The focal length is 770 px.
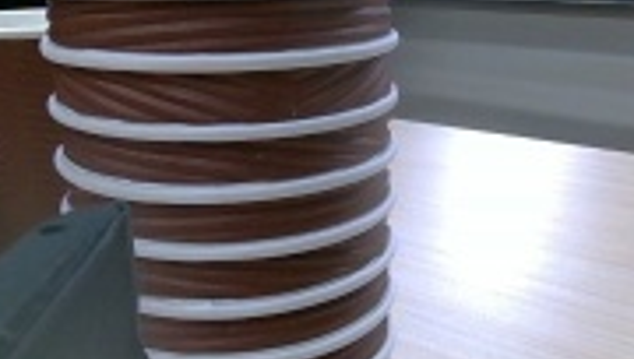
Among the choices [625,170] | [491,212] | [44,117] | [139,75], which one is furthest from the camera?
[625,170]

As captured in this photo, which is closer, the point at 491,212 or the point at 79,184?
the point at 79,184

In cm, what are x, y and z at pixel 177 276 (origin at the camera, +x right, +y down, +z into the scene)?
(-3.1, 2.2, 17.3)

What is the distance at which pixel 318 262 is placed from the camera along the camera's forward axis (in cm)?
17.9

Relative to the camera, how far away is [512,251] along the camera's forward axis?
35.2 cm

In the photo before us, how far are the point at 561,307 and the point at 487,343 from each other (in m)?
0.04

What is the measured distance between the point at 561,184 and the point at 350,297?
294 mm

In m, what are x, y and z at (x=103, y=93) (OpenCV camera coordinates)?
(-0.045, -0.018, 0.167)

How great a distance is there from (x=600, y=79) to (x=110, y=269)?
1520 millimetres

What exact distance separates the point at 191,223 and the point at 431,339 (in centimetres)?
13.4

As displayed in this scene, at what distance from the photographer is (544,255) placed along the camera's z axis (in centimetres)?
34.8

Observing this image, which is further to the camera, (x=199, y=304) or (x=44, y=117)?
(x=44, y=117)

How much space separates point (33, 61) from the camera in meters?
0.27

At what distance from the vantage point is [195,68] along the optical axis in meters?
0.16

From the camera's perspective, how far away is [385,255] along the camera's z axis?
0.648 ft

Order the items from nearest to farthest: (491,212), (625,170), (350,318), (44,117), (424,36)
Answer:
(350,318) < (44,117) < (491,212) < (625,170) < (424,36)

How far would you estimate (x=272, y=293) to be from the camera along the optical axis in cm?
17.5

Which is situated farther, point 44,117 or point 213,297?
point 44,117

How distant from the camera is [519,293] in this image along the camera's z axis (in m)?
0.31

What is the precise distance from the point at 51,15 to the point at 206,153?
48 mm

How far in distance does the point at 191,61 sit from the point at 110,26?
0.063 ft

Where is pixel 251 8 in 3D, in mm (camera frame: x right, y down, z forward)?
(-13, -35, 158)

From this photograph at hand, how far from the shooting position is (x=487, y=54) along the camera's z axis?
1.61 metres
